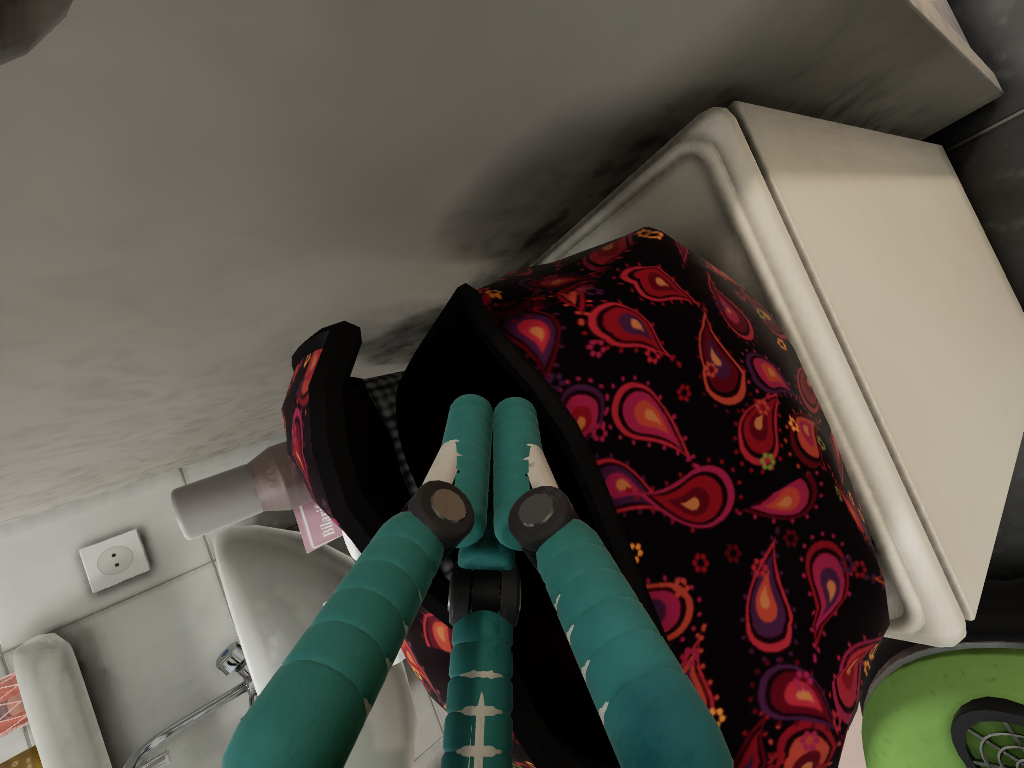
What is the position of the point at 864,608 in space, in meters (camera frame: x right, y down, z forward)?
(0.132, 0.084, 0.159)

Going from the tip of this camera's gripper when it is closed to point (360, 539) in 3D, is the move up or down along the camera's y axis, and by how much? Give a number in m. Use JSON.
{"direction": "down", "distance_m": 0.022}

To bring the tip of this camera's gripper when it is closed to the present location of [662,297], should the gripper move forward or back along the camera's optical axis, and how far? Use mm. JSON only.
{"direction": "forward", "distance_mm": 37}

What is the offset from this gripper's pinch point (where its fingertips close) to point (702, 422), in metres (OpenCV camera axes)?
(0.075, -0.003, 0.025)

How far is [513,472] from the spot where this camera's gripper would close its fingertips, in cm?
2.7

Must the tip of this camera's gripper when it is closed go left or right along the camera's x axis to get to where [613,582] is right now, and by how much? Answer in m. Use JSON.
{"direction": "right", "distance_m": 0.023}

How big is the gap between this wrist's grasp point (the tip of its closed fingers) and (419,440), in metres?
0.14

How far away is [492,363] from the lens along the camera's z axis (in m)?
0.29

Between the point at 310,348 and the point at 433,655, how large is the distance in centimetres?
11.5

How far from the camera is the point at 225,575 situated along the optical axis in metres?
0.57

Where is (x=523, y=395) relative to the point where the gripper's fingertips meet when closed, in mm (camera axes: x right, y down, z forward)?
(15, -9, 188)

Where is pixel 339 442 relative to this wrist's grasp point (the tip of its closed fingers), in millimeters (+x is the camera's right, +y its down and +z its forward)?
(-38, -2, -20)

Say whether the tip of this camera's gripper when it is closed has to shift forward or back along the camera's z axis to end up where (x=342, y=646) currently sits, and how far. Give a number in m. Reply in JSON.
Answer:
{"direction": "back", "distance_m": 0.071}

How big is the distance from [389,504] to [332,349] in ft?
0.46

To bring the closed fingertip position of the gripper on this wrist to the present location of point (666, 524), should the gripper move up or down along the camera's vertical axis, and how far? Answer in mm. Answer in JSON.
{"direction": "down", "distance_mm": 30}

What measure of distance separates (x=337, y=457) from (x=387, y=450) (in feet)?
0.50

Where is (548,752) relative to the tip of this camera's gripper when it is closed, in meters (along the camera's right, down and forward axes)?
(0.017, 0.090, -0.005)

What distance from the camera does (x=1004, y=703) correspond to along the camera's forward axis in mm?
463

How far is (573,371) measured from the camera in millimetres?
141

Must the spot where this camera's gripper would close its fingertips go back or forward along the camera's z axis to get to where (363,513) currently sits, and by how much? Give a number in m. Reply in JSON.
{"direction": "back", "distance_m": 0.022}
